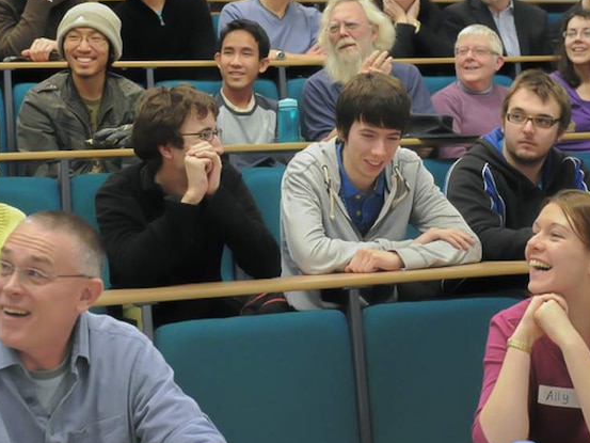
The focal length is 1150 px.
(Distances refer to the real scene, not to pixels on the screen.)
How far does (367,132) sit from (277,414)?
88 cm

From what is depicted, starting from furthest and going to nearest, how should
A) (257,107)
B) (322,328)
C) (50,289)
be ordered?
1. (257,107)
2. (322,328)
3. (50,289)

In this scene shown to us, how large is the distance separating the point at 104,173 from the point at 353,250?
3.30 feet

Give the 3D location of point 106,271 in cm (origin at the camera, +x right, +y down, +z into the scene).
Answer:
(-54, 14, 328)

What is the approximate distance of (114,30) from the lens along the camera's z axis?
410 cm

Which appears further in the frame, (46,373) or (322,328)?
(322,328)

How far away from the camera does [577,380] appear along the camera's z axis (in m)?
1.95

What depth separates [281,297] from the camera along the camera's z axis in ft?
9.20

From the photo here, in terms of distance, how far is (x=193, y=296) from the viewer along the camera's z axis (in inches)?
91.9

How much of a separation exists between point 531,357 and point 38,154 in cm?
182

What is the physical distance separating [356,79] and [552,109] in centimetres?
58

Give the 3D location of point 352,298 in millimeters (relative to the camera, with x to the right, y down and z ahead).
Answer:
(123, 164, 2469)

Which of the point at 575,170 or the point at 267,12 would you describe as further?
the point at 267,12

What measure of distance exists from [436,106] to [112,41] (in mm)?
1226

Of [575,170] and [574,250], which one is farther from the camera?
[575,170]

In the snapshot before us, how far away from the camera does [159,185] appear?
287 centimetres

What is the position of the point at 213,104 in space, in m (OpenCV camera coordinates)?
(-0.20, -0.29, 2.88)

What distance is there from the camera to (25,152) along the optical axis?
3655mm

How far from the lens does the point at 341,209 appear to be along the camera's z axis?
3.01 metres

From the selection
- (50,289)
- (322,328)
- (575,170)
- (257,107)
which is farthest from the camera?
(257,107)

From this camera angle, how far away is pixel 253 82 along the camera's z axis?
425 cm

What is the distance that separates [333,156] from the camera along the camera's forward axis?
306 centimetres

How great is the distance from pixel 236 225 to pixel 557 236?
91 cm
